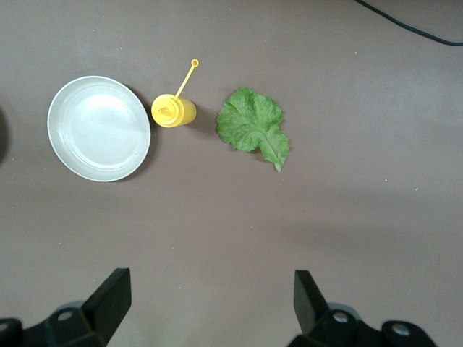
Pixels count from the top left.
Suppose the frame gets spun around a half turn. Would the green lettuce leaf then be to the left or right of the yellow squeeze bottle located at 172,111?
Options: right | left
left

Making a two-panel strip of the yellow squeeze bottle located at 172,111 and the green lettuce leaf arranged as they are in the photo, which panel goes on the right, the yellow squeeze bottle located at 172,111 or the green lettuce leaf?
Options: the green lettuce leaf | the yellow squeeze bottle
the green lettuce leaf

